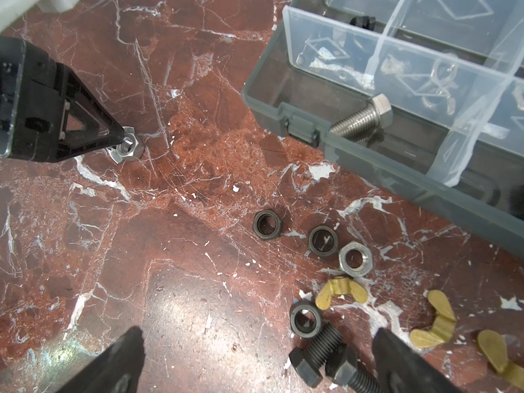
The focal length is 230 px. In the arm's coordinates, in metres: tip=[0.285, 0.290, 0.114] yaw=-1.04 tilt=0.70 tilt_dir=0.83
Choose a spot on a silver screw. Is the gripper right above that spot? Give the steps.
Silver screw: at (362, 116)
Going straight down, the gripper lands at: (283, 296)
Offset right in the image ≈ 0.070 m
Offset up in the image ≈ 0.133 m
Image right, in the arm's axes = (cos(yaw), sin(yaw)) = (cos(-1.04), sin(-1.04)) = (0.506, -0.862)
Image up, in the arm's axes = (-sin(yaw), cos(yaw)) = (0.862, 0.506)
Move = offset right × image right + offset up × image up = 0.070 × (0.506, -0.862) + 0.133 × (0.862, 0.506) = (0.150, 0.007) m
Target = tip + move = (0.285, 0.290) + (0.150, 0.007) = (0.435, 0.297) m
Distance to move = √(0.150² + 0.007²) = 0.150 m
Lined up (within 0.02 m)? 0.150 ≥ 0.02, so no
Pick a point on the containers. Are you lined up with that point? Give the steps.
Containers: at (397, 167)
Going straight down, the gripper lands at: (283, 296)
Offset right in the image ≈ 0.080 m
Offset up in the image ≈ 0.082 m
Image right, in the arm's axes = (cos(yaw), sin(yaw)) = (cos(-1.04), sin(-1.04)) = (0.506, -0.862)
Image up, in the arm's axes = (-sin(yaw), cos(yaw)) = (0.862, 0.506)
Move = offset right × image right + offset up × image up = 0.080 × (0.506, -0.862) + 0.082 × (0.862, 0.506) = (0.111, -0.027) m
Target = tip + move = (0.285, 0.290) + (0.111, -0.027) = (0.396, 0.263) m
Distance to move = √(0.111² + (-0.027)²) = 0.114 m
Lined up (within 0.02 m)? 0.114 ≥ 0.02, so no
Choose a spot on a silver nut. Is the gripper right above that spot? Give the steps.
Silver nut: at (355, 259)
Going straight down, the gripper lands at: (283, 296)
Offset right in the image ≈ 0.059 m
Offset up in the image ≈ 0.028 m
Image right, in the arm's axes = (cos(yaw), sin(yaw)) = (cos(-1.04), sin(-1.04)) = (0.506, -0.862)
Image up, in the arm's axes = (-sin(yaw), cos(yaw)) = (0.862, 0.506)
Move = offset right × image right + offset up × image up = 0.059 × (0.506, -0.862) + 0.028 × (0.862, 0.506) = (0.054, -0.037) m
Target = tip + move = (0.285, 0.290) + (0.054, -0.037) = (0.339, 0.253) m
Distance to move = √(0.054² + (-0.037)²) = 0.065 m
Lined up (within 0.02 m)? 0.065 ≥ 0.02, so no
